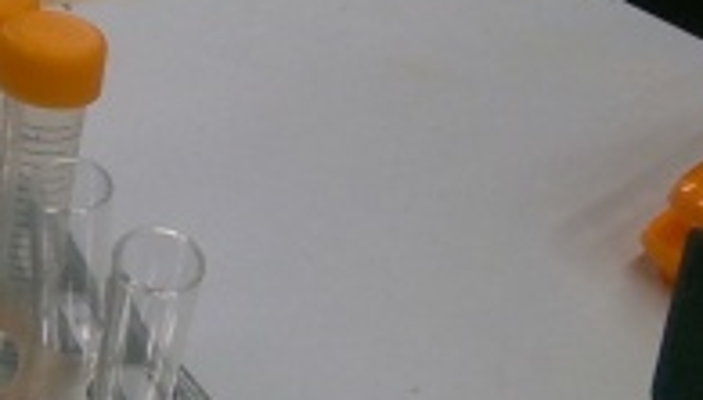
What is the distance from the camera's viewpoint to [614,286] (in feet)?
1.166

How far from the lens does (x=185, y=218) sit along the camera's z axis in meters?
0.310

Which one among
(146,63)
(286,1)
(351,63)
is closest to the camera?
(146,63)

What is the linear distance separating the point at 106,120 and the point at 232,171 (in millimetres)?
64

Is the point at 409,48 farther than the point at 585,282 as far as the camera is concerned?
Yes

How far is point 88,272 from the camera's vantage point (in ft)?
0.567

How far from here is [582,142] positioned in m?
0.448

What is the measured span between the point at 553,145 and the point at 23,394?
1.128 feet

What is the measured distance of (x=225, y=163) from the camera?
347 mm

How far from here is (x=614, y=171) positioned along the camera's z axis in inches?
17.00

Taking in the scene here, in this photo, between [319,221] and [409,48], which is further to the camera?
[409,48]

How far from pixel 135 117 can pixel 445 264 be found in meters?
0.153

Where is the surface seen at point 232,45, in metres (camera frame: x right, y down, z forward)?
(-0.067, -0.086, 0.433)

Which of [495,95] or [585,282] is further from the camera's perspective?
[495,95]

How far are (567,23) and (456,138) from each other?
0.665 ft

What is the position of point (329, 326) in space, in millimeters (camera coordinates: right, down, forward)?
(-9, 46, 288)

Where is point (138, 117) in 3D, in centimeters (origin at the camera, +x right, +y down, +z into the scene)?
(-9.9, -3.9, 35.6)

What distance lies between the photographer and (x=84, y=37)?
5.63 inches

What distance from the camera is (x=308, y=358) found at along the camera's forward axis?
10.69 inches

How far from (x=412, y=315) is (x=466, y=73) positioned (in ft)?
0.696

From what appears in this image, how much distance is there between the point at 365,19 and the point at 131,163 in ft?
0.737

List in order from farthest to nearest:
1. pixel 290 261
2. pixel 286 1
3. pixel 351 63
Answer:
pixel 286 1, pixel 351 63, pixel 290 261

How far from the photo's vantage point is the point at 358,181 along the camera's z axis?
0.364m
